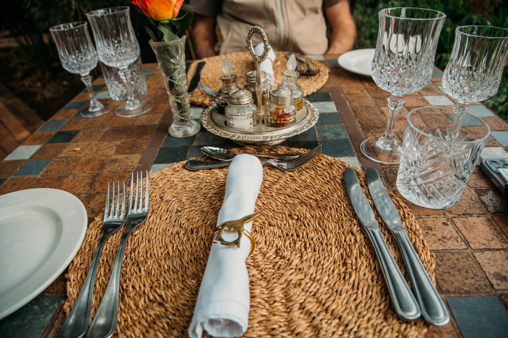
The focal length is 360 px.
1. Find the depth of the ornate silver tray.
0.531 metres
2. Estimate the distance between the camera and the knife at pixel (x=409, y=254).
0.351 metres
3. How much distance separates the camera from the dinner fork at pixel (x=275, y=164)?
0.488 metres
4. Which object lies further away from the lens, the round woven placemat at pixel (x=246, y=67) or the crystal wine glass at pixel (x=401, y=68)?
the round woven placemat
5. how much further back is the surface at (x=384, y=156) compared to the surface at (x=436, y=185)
0.098 metres
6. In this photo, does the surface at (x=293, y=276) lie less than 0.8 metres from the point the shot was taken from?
yes
